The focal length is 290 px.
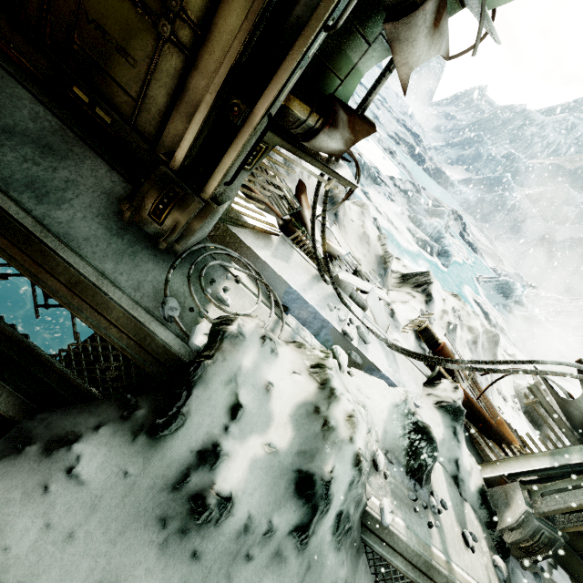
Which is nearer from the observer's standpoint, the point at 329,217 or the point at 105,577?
the point at 105,577

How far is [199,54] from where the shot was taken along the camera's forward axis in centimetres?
163

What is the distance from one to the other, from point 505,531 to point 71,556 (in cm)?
318

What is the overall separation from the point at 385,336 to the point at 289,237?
1.54 meters

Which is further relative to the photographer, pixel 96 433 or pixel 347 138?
pixel 347 138

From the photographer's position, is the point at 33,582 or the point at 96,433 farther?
the point at 96,433

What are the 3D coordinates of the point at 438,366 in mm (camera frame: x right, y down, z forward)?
(1658, 847, 3285)

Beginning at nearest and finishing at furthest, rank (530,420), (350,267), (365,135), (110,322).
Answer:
(110,322) < (365,135) < (350,267) < (530,420)

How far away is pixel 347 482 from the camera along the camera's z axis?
1.67m

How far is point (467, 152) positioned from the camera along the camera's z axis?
47000mm

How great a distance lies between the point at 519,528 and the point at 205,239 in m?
3.53

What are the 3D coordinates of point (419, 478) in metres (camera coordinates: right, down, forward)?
(1.00, 1.46, 2.28)

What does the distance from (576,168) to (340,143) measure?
229ft

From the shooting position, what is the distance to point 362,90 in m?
32.1

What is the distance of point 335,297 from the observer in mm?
3027

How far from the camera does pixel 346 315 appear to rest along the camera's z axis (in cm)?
297

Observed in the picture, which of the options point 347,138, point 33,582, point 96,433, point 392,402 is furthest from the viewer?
point 392,402

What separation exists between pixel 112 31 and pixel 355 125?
5.29 feet

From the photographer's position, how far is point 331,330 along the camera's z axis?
2656 millimetres

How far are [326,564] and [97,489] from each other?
126cm

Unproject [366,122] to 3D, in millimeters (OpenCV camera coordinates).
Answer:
(578, -1300, 2242)

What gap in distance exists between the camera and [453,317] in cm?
538

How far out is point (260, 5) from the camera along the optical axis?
128cm
